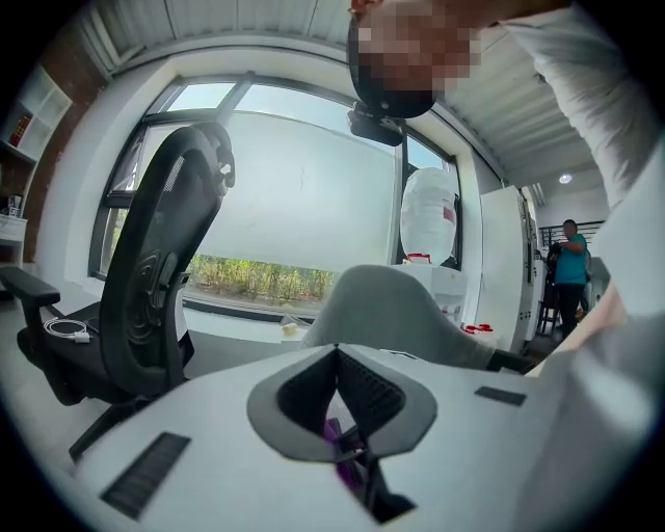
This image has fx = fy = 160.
In this image, the depth of the spot at pixel (401, 350) is roughly 33.0 cm.
Comparing the spot at pixel (405, 133) and the spot at pixel (242, 175), the smaller distance from the camera belongs to the spot at pixel (242, 175).
The range from the camera to the spot at pixel (312, 191) is 108.9 cm.
From the viewpoint of this photo, the spot at pixel (341, 168) is 115.2 cm away.
Taking depth into account, the spot at pixel (213, 234) and the spot at pixel (369, 328) are 110.8 cm apart.
The spot at pixel (369, 328) appears at a camera distance of 32.2 cm.
